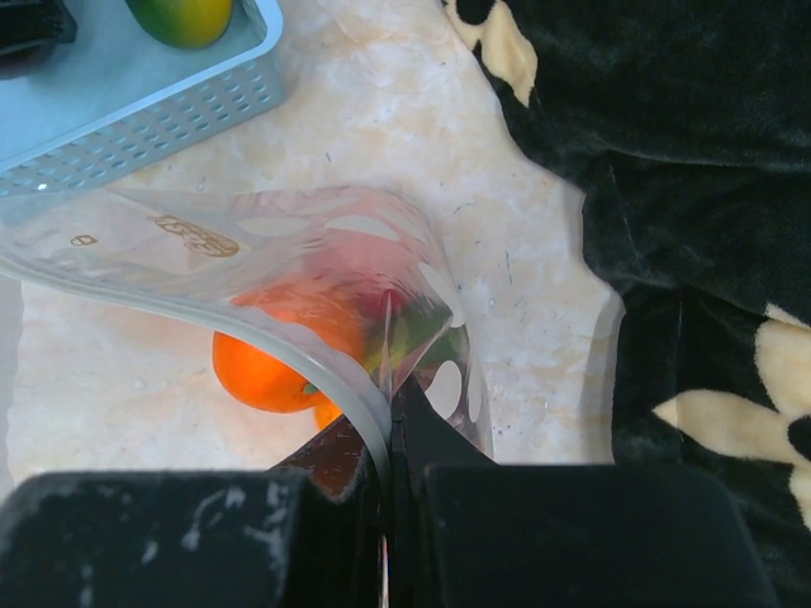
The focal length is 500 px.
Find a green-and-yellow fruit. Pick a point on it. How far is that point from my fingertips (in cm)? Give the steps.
Where the fingertips would meet: at (392, 375), depth ≈ 14.9 cm
Green-and-yellow fruit: at (186, 24), depth ≈ 31.0 cm
Ahead = object depth − fingertip depth = 31.0 − 14.9 = 16.1 cm
Right of the fingertips ≈ -13.4 cm
Down from the fingertips ≈ -19.9 cm
Total distance = √(ahead² + right² + down²) = √(16.1² + (-13.4)² + (-19.9)²) = 28.9 cm
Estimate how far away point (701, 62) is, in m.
0.243
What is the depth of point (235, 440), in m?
0.344
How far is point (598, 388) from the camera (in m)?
0.366
